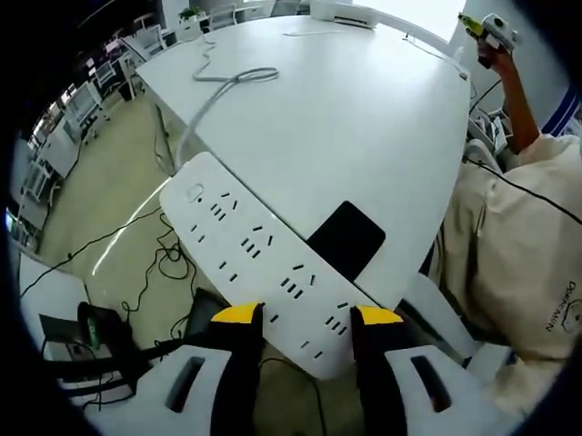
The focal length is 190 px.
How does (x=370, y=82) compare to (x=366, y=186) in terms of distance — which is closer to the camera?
(x=366, y=186)

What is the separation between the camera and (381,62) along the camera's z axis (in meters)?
0.35

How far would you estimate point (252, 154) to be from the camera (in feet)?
0.60

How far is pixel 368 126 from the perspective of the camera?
214 mm

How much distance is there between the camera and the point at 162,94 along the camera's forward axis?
247 millimetres

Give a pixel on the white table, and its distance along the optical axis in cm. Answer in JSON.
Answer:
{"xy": [355, 118], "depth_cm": 21.8}

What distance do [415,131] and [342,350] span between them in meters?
0.28

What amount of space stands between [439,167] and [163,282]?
117.4 cm

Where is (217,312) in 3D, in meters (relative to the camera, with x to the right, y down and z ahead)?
(-0.382, 0.418, 0.710)

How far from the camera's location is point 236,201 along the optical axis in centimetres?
14.8

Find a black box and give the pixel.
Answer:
(100,331)

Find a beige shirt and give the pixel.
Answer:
(518, 245)

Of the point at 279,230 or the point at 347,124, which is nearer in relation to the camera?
the point at 279,230

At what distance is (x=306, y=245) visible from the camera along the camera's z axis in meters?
0.14

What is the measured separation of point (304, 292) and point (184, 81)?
44.4 cm

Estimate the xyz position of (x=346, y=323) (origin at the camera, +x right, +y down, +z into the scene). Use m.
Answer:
(0.030, 0.075, 0.118)

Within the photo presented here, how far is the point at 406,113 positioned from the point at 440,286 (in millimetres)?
321

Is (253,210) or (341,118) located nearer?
(253,210)

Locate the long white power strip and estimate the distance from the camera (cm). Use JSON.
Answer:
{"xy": [259, 259], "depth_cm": 13.3}

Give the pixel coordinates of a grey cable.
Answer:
(206, 104)

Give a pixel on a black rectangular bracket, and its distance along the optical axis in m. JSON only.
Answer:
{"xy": [346, 239], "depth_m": 0.155}

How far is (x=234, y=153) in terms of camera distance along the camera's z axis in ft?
0.60

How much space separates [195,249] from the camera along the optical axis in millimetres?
134
